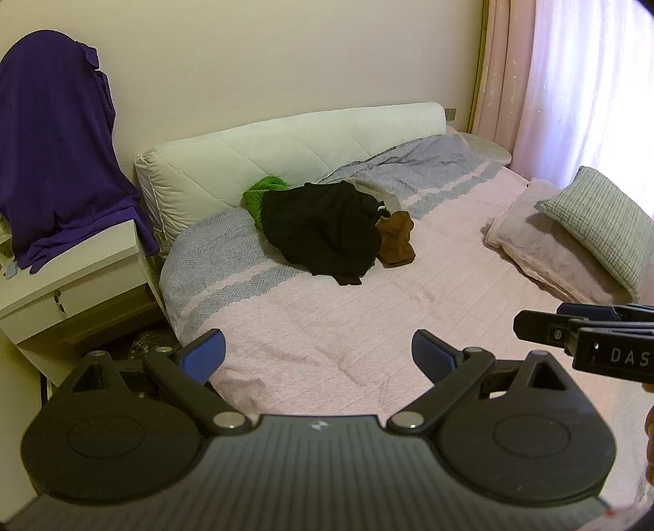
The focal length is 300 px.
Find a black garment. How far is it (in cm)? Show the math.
Pixel: (323, 233)
Opposite edges: (260, 206), (381, 244)
Size in pixels = sqrt((381 - 260)**2 + (244 - 206)**2) = 127 px
Real size ~ 36.6 cm
Depth = focal length * real size / size in pixels = 300 * 36.6 / 127 = 86.5 cm
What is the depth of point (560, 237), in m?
0.71
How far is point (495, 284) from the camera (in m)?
0.79
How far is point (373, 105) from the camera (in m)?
1.31
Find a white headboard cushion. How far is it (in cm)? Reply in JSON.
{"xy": [286, 159], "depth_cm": 101.2}
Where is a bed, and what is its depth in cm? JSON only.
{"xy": [327, 327], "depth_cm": 68.3}
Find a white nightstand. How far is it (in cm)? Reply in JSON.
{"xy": [82, 278], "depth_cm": 65.8}
